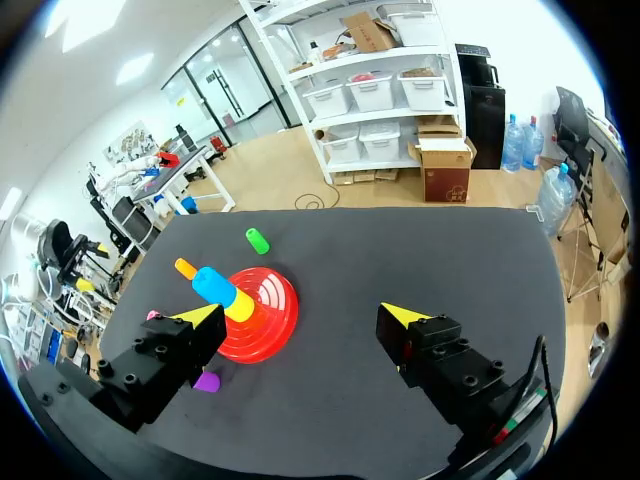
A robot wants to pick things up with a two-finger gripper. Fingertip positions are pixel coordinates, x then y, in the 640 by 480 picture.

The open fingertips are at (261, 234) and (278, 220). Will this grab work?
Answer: No

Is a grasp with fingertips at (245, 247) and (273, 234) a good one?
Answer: Yes

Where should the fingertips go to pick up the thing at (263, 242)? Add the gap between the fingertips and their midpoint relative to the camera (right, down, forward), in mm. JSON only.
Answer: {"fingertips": [[250, 250], [268, 235]], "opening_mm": 47, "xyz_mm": [-97, 19, 415]}

